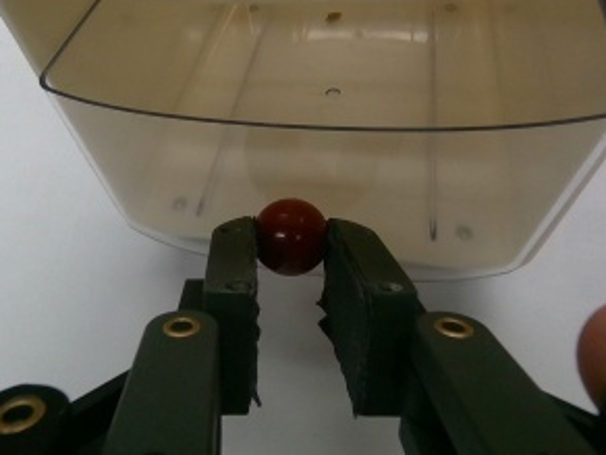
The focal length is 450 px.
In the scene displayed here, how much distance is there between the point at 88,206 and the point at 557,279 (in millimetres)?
178

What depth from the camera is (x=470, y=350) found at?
6.9 centimetres

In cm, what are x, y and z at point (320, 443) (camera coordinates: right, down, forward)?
(0.5, 6.2, 13.1)

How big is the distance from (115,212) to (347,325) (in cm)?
13.0

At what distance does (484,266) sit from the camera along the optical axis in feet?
0.505

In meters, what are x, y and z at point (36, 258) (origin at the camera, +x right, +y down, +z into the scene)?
(-0.107, 0.013, 0.169)

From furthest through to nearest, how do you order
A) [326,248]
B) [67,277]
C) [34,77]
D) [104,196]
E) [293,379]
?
[34,77], [104,196], [67,277], [293,379], [326,248]

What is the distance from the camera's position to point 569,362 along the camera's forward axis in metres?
0.142

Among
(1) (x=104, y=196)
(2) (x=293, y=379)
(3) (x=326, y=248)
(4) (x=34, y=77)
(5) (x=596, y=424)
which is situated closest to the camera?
(5) (x=596, y=424)

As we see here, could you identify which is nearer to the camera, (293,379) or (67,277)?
(293,379)

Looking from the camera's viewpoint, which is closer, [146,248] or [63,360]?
[63,360]

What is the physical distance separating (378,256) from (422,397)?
2.7 cm

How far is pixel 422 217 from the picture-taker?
0.519 feet

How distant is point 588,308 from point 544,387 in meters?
0.031

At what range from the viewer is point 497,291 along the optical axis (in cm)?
15.5

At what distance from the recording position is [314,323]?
15.1 centimetres

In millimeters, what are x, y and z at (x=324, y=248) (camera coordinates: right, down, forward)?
(5, 5, 108)

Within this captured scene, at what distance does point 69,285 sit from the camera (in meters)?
0.162

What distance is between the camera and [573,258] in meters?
0.161

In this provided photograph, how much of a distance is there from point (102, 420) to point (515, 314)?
13.0cm

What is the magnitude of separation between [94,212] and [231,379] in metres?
0.133

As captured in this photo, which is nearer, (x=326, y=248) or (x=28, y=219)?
(x=326, y=248)

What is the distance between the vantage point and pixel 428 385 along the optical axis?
0.222 feet
